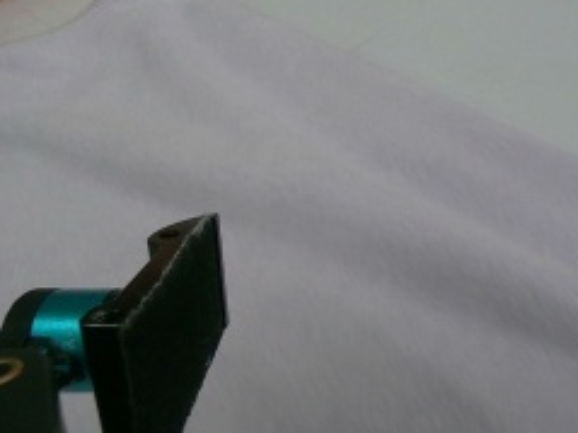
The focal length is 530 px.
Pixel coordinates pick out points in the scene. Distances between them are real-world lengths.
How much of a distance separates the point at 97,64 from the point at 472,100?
202mm

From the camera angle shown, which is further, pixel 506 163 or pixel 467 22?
pixel 467 22

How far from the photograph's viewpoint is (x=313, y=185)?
21.8 centimetres

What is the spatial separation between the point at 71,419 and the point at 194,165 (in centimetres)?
11.2

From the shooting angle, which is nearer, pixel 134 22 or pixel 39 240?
pixel 39 240

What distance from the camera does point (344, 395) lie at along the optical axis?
15.7 cm

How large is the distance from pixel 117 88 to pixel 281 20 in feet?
0.330

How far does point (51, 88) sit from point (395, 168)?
0.621 feet

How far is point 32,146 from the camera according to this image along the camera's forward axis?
0.260 meters

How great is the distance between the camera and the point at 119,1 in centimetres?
35.1

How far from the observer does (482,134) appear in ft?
0.735

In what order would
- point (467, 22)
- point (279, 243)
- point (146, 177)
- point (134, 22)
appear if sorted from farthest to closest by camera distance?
point (134, 22) → point (467, 22) → point (146, 177) → point (279, 243)

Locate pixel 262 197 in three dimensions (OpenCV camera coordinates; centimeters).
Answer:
(-1.0, -0.8, 21.8)

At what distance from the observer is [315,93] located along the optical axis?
259 mm

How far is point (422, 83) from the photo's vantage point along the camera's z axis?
0.253m

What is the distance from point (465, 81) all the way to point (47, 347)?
0.228 meters

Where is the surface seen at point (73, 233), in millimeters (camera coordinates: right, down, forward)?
(-84, 7, 219)

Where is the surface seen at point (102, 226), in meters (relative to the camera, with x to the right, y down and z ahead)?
(-0.073, 0.004, 0.219)

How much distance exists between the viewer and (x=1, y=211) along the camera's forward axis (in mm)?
233

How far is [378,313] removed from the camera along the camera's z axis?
0.570ft

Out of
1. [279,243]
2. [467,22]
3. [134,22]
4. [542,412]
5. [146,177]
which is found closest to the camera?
[542,412]

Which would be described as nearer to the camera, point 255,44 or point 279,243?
point 279,243

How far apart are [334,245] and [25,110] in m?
0.183
